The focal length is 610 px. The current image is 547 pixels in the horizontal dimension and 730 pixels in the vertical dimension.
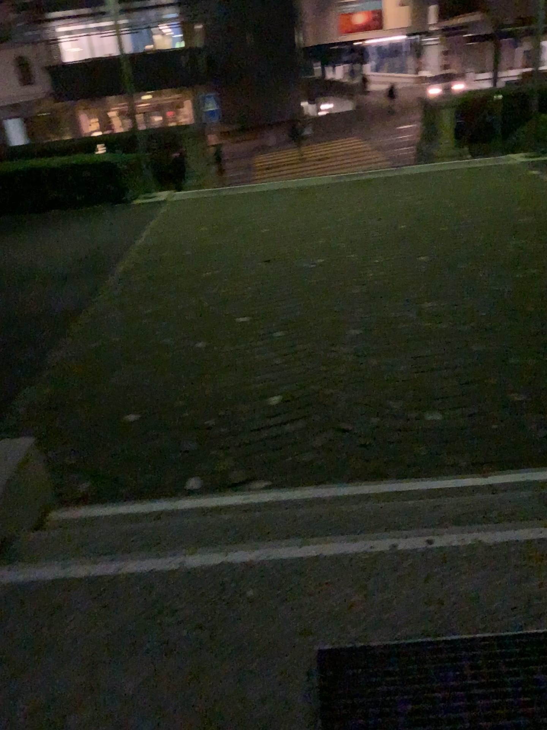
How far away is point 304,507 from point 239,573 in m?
0.57

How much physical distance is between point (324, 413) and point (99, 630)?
1900 mm

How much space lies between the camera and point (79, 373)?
4.16 m

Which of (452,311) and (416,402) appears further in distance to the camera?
(452,311)

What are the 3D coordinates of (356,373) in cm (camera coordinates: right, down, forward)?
(52, 10, 374)

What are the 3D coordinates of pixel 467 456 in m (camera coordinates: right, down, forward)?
(0.92, 0.47, 2.85)

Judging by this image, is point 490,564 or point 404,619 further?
point 490,564

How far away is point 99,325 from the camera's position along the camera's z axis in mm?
4969

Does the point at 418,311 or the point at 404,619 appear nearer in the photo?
the point at 404,619

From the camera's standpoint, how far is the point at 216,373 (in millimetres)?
3949

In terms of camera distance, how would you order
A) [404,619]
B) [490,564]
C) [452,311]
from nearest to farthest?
[404,619] → [490,564] → [452,311]

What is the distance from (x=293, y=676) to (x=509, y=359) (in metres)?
2.70

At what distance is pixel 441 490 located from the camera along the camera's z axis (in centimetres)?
235

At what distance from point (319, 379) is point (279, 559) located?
196 cm

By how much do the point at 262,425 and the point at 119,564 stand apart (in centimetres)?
151

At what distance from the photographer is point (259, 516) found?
2260 millimetres

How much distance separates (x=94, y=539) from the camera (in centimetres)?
222

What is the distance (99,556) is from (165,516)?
390 millimetres

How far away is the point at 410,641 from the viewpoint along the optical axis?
1.52 metres

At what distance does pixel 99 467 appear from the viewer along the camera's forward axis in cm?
308

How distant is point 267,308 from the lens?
489 cm

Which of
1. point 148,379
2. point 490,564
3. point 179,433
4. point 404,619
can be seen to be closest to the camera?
point 404,619

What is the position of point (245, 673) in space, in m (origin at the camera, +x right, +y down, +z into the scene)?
(-0.07, 0.78, 1.50)
